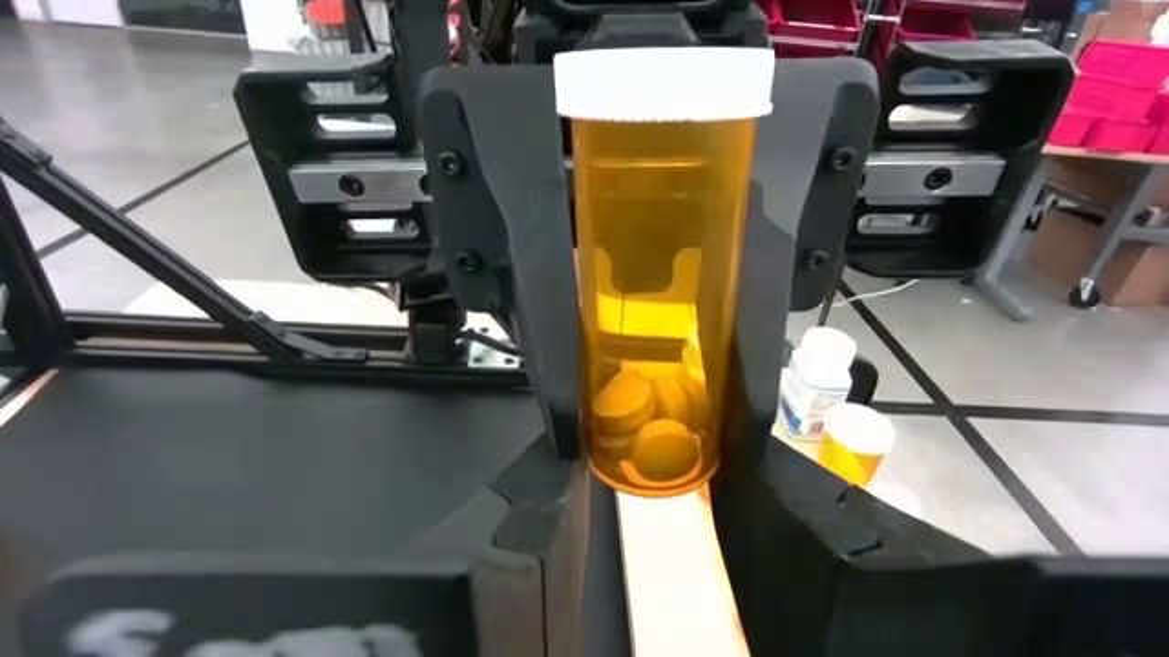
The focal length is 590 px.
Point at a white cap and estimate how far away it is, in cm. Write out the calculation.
Location: (618, 83)
Edge pixels: (556, 84), (771, 84)
Apparent size = 771 - 556 = 215 px
Actual size ≈ 2.6 cm
Depth = focal length * actual size / apparent size = 590 * 2.6 / 215 = 7.1 cm
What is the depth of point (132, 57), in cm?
472.1
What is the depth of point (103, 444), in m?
0.471
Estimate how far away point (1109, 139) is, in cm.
216.0
